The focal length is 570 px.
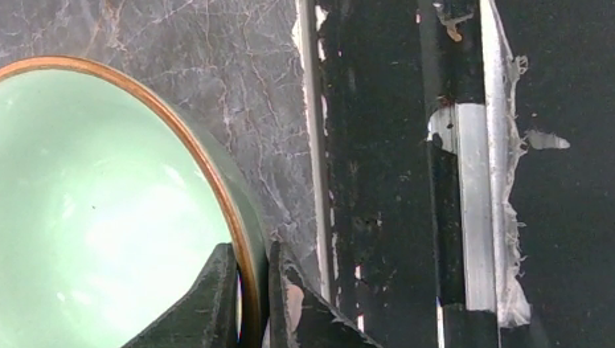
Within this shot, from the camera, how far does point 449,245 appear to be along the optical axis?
199mm

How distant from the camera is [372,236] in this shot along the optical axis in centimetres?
21.2

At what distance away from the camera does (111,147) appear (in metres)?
0.17

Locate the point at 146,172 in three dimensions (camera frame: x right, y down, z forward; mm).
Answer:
(-50, 0, 171)

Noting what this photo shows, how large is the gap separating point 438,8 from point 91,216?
0.437 feet

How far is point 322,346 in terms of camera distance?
0.08 m

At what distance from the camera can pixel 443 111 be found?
196 mm

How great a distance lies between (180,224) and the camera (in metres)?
0.17

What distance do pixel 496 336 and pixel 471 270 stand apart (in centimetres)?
2.3

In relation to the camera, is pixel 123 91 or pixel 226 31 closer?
pixel 123 91

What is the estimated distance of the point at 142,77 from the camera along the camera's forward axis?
25.6 cm

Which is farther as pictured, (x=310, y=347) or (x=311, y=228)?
(x=311, y=228)

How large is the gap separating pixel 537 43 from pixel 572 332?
89 millimetres

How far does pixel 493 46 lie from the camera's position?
185 millimetres

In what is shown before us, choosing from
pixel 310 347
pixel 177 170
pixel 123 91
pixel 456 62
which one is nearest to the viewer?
pixel 310 347

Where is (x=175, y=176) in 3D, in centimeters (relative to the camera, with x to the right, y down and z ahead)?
(-4.0, 0.1, 16.8)

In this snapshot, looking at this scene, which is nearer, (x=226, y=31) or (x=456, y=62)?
(x=456, y=62)

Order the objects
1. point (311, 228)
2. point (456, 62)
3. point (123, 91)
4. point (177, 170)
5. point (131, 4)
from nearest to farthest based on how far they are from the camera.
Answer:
point (123, 91)
point (177, 170)
point (456, 62)
point (311, 228)
point (131, 4)

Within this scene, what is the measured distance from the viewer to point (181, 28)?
0.24m

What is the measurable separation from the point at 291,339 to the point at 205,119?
16.9 centimetres

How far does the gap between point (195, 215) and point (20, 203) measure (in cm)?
6.1

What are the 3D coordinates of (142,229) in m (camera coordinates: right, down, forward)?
(-0.053, 0.018, 0.177)

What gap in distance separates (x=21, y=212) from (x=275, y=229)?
0.10 metres
